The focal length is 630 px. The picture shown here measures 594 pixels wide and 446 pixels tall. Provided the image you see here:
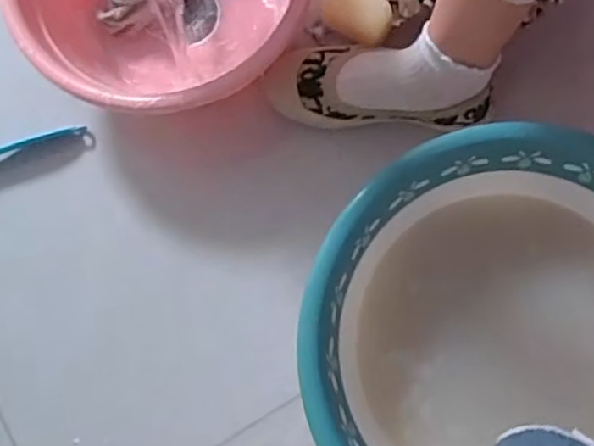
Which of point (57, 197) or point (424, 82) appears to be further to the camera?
point (57, 197)

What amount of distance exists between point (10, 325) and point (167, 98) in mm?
293

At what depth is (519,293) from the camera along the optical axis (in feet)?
1.972

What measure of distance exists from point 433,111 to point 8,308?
482mm

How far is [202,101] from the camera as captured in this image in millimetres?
613

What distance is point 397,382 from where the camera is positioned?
587 millimetres

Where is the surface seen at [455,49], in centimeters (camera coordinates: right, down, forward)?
(14.4, -15.8, 56.0)

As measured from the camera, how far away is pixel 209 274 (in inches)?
27.65

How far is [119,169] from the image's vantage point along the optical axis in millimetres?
724

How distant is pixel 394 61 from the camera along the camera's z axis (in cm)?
62.5

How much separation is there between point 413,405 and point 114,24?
51.3 cm

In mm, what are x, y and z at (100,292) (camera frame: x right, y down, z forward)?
(-205, 73, 705)

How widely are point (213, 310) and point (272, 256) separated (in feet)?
0.277

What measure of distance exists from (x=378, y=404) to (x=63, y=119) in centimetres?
50.5

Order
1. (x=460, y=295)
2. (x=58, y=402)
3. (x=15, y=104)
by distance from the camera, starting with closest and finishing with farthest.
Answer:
(x=460, y=295) < (x=58, y=402) < (x=15, y=104)

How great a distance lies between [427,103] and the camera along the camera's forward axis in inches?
24.41

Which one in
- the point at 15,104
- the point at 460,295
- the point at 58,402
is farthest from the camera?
the point at 15,104

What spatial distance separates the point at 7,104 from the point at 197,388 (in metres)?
0.419

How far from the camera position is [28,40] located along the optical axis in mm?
627

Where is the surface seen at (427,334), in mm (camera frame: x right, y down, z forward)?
(125, 106, 593)

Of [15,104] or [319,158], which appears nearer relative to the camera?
[319,158]

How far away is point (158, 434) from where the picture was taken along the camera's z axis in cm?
66.2
